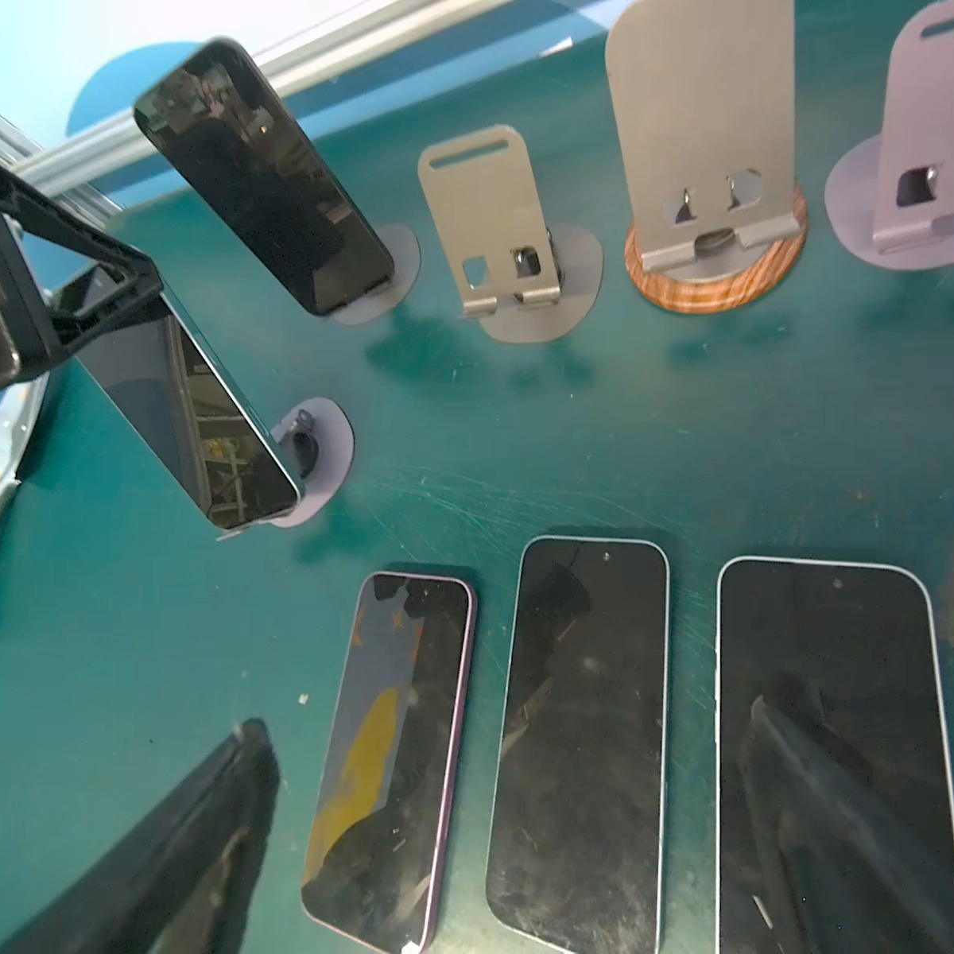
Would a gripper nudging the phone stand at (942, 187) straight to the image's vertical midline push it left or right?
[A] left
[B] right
[A]
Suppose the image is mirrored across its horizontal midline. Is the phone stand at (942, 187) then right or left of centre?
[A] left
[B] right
[B]
